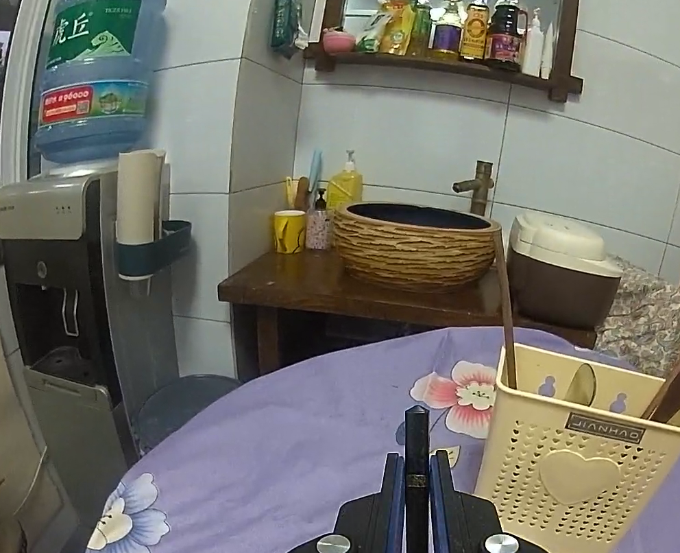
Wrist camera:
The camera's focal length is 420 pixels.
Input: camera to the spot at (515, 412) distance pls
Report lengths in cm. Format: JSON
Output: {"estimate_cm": 22.7}
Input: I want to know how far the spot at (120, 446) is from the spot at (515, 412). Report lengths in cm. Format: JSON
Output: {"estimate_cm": 84.9}
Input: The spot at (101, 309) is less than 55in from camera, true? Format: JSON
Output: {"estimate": true}
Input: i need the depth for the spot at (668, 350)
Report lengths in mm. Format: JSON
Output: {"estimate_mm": 656}
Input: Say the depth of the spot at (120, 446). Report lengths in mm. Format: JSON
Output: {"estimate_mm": 772}
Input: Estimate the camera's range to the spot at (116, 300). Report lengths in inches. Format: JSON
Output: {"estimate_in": 29.7}
